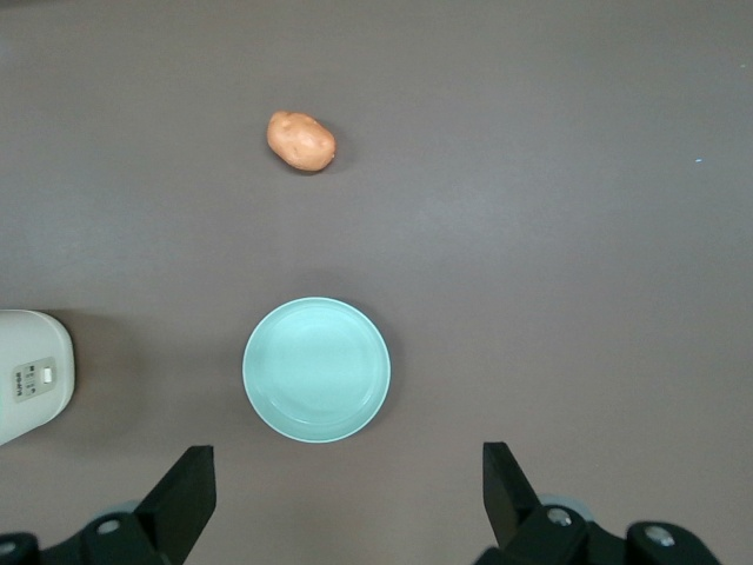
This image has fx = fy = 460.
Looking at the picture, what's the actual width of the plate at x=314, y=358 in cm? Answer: 19.9
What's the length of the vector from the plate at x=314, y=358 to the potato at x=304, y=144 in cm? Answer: 28.6
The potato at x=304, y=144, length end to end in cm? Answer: 9.2
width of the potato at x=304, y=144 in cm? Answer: 6.3
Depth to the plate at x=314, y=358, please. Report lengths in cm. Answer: 62.9
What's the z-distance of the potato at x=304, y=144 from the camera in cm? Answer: 57.4
